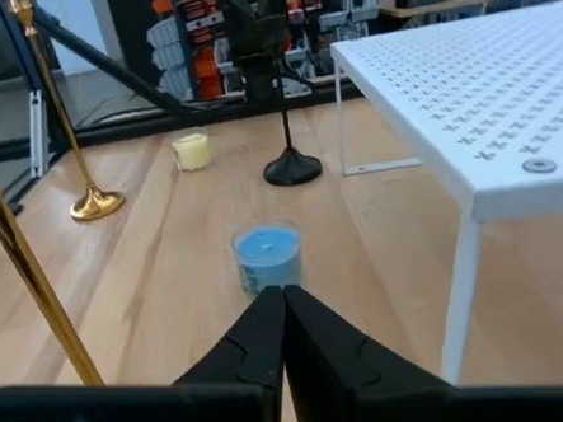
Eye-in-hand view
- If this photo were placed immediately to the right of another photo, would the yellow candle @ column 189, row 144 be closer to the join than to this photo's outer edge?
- yes
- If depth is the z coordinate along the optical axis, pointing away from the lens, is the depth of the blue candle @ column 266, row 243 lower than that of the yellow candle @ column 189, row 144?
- yes
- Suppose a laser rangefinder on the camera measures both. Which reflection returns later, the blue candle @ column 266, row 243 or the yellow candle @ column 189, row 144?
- the yellow candle
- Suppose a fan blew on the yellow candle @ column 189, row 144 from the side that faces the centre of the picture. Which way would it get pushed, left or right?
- left
